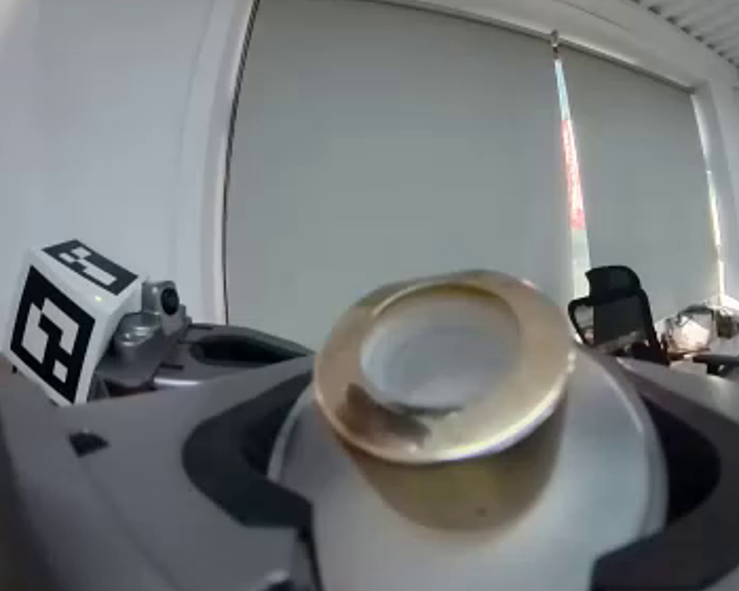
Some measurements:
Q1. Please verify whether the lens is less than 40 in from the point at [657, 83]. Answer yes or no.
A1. No.

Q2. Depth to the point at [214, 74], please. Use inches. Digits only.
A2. 42.8

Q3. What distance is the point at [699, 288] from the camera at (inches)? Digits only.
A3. 69.5

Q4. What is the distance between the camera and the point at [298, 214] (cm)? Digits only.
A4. 138.8

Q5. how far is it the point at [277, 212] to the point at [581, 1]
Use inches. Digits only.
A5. 87.0

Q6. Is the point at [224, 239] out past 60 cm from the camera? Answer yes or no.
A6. Yes.

